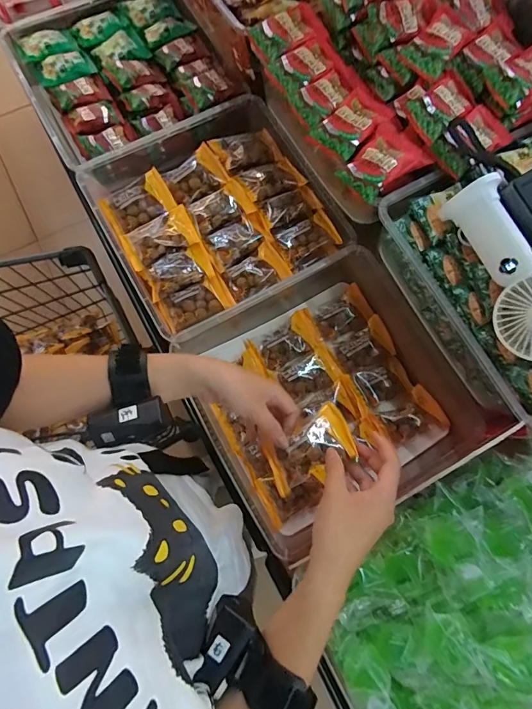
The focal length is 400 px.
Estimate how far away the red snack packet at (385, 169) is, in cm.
46.5
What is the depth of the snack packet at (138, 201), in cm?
57.0
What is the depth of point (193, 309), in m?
0.540
